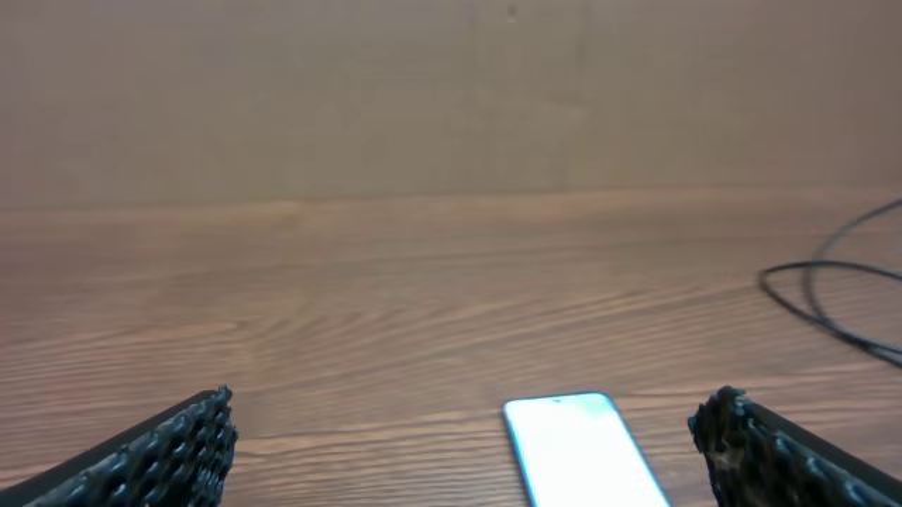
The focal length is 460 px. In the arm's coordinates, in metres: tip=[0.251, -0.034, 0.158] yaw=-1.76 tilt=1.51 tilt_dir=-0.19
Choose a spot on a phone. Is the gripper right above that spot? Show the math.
Phone: pixel (584, 466)
Where the gripper would land: below the image
Gap right in the image ~ 0.090 m
Gap up in the image ~ 0.107 m
Image right, in the arm's axes = (cos(yaw), sin(yaw)) = (cos(-1.76), sin(-1.76)) = (-0.188, -0.982)
Image up, in the arm's axes = (-sin(yaw), cos(yaw)) = (0.982, -0.188)
Move = gap right * image right + gap up * image up = 0.090 * (-0.188, -0.982) + 0.107 * (0.982, -0.188) = (0.088, -0.108) m
Target = tip + move = (0.251, -0.034) + (0.088, -0.108) = (0.339, -0.142) m
Length of the move = sqrt(0.088**2 + (-0.108)**2) = 0.139 m
Lined up (within 0.02 m)? 0.139 >= 0.02, so no
